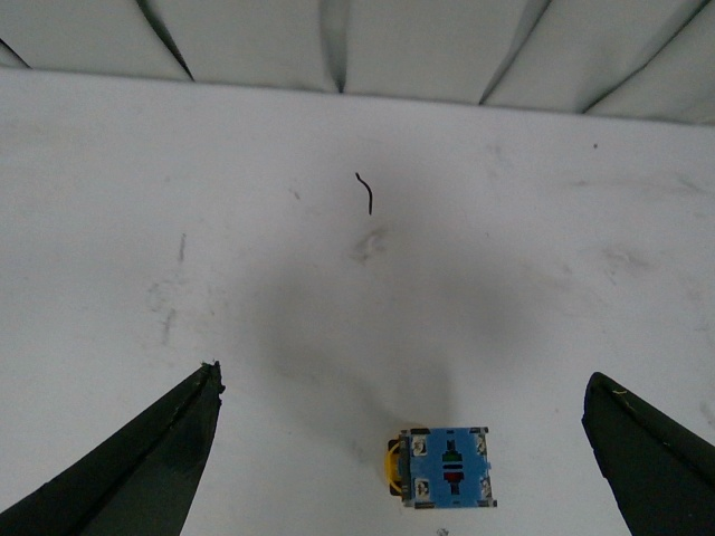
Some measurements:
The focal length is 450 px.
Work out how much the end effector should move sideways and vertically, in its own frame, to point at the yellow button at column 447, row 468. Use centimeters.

2.6 centimeters right, then 8.1 centimeters down

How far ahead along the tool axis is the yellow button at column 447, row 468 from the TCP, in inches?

around 1.3 inches

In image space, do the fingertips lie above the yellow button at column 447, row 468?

yes

